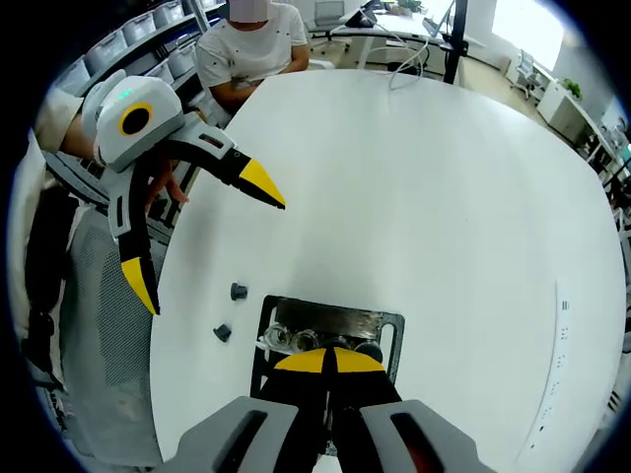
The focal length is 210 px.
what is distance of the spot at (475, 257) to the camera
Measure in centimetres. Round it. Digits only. 19
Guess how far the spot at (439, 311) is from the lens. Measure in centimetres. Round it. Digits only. 18
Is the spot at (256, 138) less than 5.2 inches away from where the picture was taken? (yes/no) No.
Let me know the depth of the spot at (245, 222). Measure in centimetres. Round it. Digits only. 24
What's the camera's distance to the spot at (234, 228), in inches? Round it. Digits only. 9
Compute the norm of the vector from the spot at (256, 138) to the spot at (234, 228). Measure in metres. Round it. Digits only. 0.16
